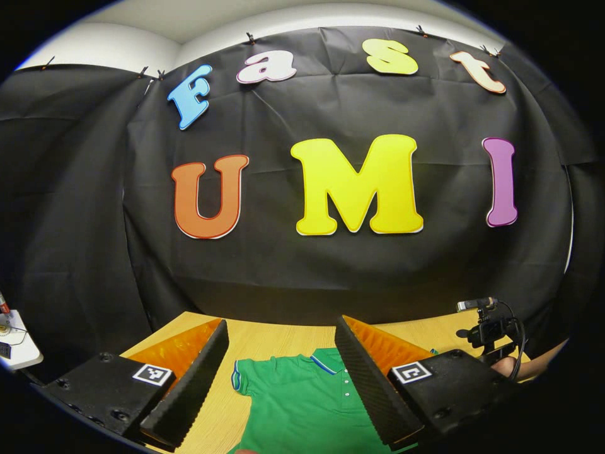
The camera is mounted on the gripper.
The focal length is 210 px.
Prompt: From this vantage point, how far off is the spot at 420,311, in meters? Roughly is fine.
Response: It's roughly 0.50 m from the lens.

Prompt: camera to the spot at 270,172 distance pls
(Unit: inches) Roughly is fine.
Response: About 20 in.

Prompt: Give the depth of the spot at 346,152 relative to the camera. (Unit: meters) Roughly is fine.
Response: I'd say 0.47 m.

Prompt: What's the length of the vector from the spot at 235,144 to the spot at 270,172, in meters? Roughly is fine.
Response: About 0.16 m.

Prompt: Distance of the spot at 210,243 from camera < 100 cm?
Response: yes

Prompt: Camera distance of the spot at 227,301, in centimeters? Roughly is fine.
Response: It's 57 cm away.

